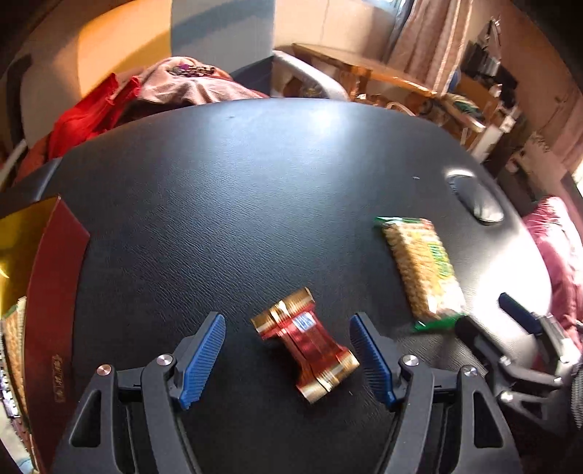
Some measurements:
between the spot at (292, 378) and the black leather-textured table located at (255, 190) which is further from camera the black leather-textured table located at (255, 190)
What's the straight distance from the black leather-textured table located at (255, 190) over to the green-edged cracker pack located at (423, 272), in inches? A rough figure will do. 6 inches
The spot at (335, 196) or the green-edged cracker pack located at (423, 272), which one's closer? the green-edged cracker pack located at (423, 272)
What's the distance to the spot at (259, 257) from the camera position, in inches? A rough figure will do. 6 inches
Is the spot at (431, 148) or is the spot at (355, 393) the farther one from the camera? the spot at (431, 148)
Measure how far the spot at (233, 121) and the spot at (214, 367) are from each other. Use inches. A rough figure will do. 11 inches
